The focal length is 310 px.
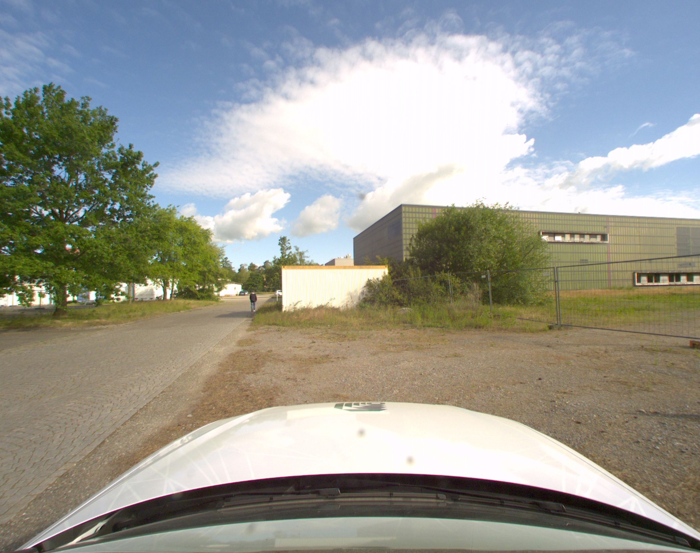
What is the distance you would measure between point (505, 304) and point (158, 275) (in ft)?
97.4

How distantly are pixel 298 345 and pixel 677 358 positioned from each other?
7.78 m

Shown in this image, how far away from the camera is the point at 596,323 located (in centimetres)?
1042

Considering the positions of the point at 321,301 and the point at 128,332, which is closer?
the point at 128,332

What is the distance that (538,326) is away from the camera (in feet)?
30.7

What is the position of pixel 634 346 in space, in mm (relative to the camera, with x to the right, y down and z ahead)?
(6215, 1500, 6643)

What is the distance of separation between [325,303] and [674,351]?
1390cm

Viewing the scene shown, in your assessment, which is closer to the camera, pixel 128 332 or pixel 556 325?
pixel 556 325

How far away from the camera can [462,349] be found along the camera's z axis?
721 centimetres

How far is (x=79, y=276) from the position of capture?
47.3 ft

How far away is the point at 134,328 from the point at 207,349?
8.42 meters

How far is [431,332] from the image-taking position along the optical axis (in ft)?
32.1

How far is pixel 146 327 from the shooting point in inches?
560

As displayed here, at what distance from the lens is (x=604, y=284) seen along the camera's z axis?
130 feet

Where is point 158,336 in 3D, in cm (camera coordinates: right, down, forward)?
(-662, 206, 1085)

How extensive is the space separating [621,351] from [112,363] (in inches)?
422

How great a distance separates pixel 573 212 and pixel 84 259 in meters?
48.0

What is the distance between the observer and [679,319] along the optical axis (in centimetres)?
1065

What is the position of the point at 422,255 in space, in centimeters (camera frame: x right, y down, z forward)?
(500, -139, 2140)

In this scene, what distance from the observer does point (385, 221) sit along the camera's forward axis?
130 feet

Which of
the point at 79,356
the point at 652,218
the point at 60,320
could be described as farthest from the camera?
the point at 652,218

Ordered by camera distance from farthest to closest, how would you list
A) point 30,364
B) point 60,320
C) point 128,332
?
point 60,320 → point 128,332 → point 30,364

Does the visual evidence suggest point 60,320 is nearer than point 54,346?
No
